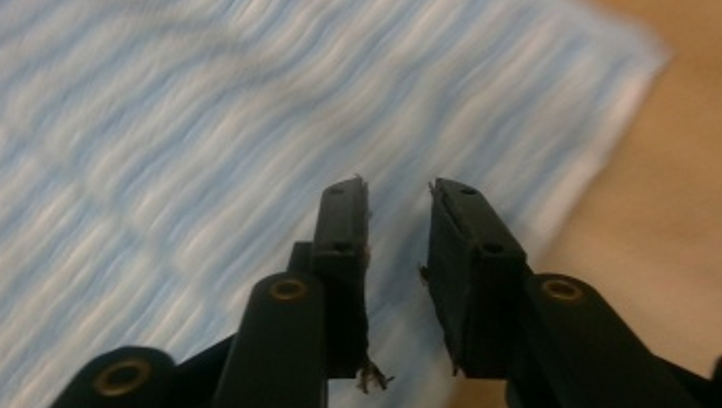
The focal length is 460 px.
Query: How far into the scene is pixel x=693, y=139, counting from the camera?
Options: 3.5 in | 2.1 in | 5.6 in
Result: 5.6 in
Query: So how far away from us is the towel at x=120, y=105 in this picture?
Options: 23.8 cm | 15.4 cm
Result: 15.4 cm
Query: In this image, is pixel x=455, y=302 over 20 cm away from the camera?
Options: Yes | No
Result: No
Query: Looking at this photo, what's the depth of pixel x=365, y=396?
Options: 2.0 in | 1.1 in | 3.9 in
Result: 3.9 in
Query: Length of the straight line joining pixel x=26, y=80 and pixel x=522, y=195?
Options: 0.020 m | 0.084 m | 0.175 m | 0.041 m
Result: 0.175 m
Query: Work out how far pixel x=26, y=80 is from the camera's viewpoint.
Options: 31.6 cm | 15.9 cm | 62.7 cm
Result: 15.9 cm
